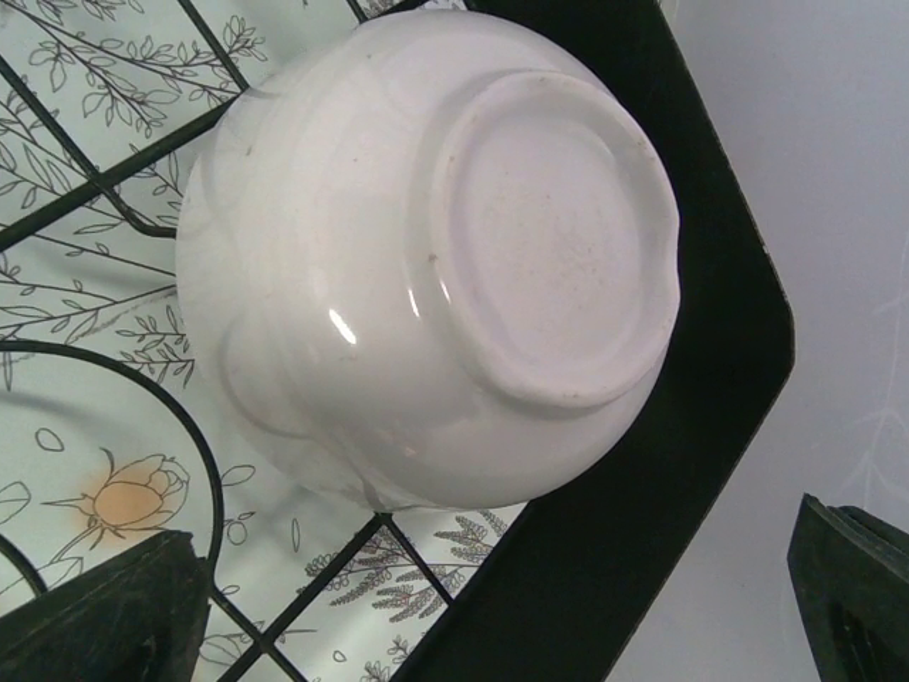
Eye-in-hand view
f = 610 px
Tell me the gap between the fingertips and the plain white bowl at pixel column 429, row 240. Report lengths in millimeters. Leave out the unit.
51
